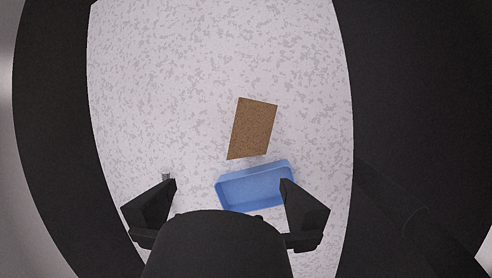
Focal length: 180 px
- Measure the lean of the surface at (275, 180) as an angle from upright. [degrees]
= 90
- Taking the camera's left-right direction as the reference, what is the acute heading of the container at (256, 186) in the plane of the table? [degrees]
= 17
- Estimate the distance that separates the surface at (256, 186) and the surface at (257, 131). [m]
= 0.10
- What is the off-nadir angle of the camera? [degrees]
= 13
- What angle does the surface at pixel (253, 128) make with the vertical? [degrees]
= 37
